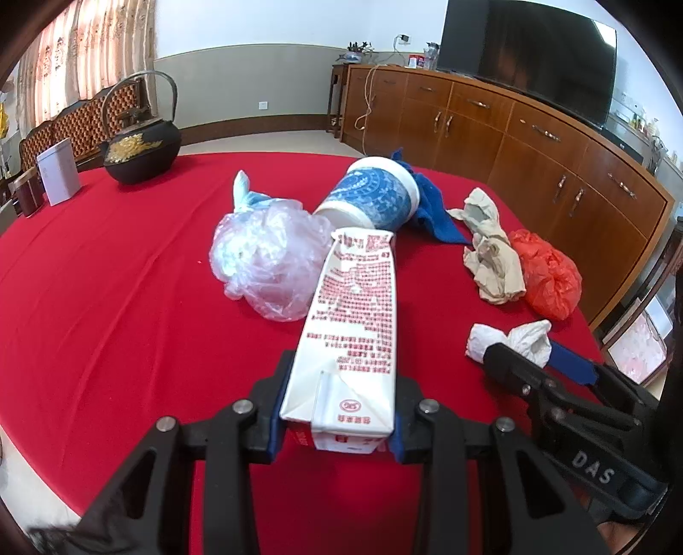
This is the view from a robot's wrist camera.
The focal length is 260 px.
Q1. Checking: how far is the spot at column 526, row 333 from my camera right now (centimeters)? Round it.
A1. From the lens, the spot at column 526, row 333 is about 12 centimeters away.

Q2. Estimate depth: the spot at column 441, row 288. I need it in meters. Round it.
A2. Seen from the camera, the spot at column 441, row 288 lies at a depth of 0.19 meters.

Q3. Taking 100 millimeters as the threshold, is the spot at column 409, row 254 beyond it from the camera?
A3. yes

